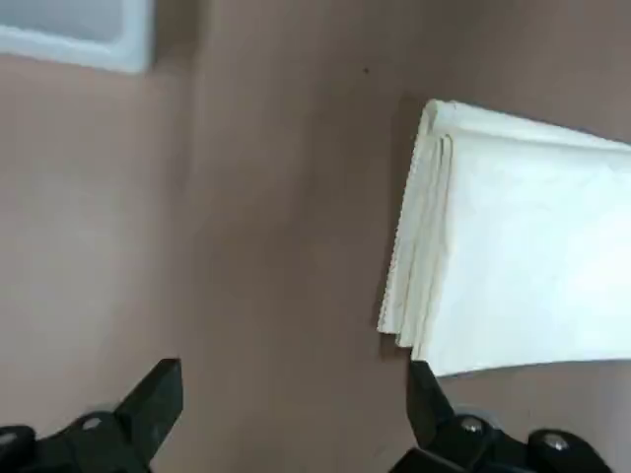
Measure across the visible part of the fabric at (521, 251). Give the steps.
Real span ≈ 25.5 cm
Edges: (499, 366), (547, 124)
Span in pixels = √((547 - 499)² + (366 - 124)²) = 247 px
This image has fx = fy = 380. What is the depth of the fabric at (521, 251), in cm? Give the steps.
Depth = focal length × real span / span in pixels = 380 × 25.5 / 247 = 39.2 cm
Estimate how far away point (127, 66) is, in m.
0.21
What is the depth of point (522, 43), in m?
0.36
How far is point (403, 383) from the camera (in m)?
0.40
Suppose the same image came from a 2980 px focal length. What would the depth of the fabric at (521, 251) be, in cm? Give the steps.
Depth = focal length × real span / span in pixels = 2980 × 25.5 / 247 = 307.7 cm
